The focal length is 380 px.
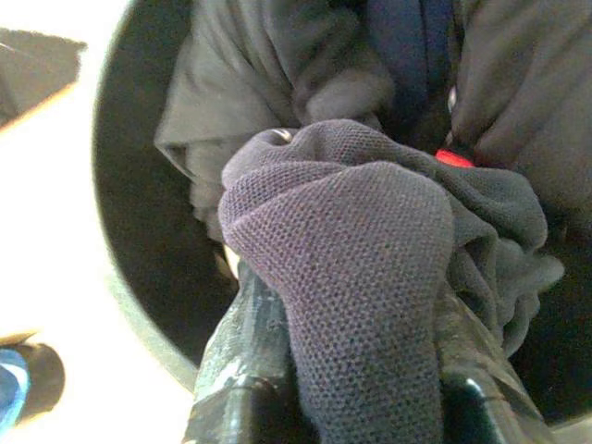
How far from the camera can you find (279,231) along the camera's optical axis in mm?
61

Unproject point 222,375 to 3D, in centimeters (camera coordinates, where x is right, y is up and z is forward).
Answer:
(-1.2, -2.4, 5.8)

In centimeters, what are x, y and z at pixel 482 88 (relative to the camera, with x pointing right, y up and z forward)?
(8.7, 6.3, 17.9)

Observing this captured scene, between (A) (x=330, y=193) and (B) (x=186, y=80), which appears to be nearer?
(A) (x=330, y=193)

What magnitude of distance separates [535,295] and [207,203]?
17.8 cm

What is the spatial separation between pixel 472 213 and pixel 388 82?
0.392 feet

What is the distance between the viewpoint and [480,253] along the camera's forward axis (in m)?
0.103

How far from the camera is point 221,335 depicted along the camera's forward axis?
69mm

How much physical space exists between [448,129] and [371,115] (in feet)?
0.146

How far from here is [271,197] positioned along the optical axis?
64 mm

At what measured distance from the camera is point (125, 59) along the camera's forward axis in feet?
0.603

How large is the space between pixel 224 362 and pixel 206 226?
196mm

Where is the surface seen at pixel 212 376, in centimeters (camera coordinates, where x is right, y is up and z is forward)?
(-1.4, -2.5, 6.1)

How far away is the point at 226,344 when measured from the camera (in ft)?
0.213

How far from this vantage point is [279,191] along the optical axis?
6.5 cm

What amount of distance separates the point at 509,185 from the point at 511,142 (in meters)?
0.071

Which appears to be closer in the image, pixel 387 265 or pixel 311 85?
pixel 387 265

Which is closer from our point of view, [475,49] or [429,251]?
[429,251]

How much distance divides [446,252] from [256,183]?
3.4cm

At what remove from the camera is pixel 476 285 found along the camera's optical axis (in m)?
0.096

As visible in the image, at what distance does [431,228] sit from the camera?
62 millimetres
